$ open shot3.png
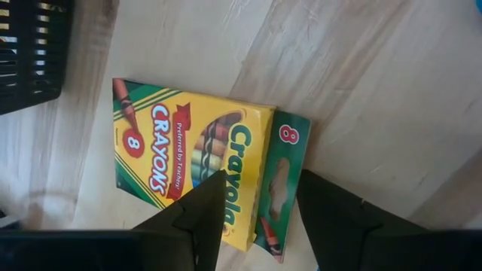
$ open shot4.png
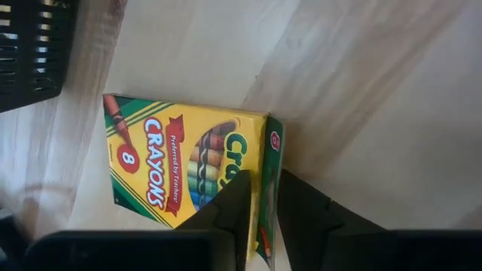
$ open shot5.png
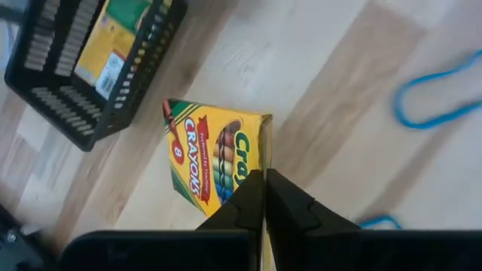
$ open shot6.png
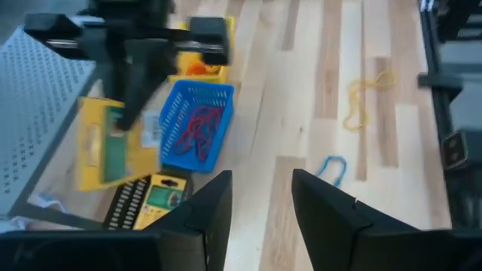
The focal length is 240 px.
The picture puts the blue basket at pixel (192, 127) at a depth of 45 cm.
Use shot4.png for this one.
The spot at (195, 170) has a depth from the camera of 11 cm.
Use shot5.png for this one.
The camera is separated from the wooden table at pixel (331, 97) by 19 cm.
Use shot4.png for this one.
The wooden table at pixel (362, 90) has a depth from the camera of 9 cm.
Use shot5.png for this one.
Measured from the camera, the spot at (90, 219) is 27 cm away.
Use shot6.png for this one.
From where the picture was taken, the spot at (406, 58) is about 43 cm away.
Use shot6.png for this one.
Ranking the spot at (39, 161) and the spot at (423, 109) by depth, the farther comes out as the spot at (423, 109).
